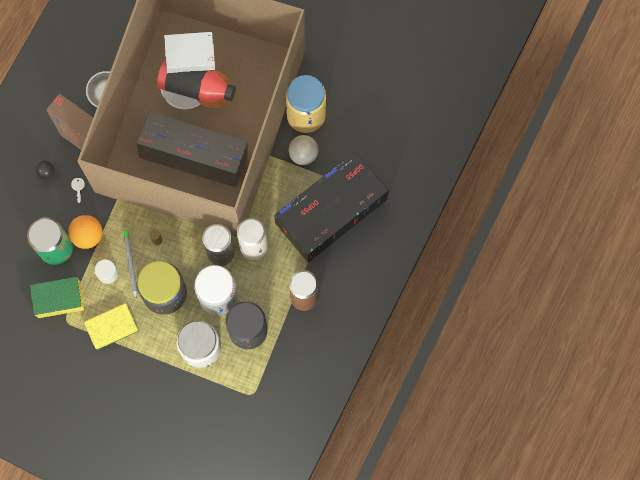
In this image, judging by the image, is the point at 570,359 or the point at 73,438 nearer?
the point at 73,438

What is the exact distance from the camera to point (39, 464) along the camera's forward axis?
274.1 cm

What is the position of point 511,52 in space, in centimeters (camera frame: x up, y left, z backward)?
(37.3, -38.1, -292.6)

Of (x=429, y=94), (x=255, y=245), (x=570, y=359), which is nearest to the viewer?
(x=255, y=245)

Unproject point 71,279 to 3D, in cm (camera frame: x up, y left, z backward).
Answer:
(-7.5, 46.9, -277.6)

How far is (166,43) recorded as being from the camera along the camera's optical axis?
274.1cm

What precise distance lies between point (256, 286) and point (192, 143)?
0.981 ft

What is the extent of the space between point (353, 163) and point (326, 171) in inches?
3.54

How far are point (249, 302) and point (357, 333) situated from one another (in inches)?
9.16

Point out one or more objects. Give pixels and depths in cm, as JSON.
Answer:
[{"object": "can", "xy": [252, 238], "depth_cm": 269.9}, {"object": "box", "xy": [192, 149], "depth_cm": 279.6}]

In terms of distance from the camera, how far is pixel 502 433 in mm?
3644

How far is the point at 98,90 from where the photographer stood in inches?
114.18

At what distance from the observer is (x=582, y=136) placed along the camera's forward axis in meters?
3.816

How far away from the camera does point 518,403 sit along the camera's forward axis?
3660 mm

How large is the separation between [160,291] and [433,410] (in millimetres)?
1165

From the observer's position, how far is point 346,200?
278.0 centimetres

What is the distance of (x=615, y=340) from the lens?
12.129 ft
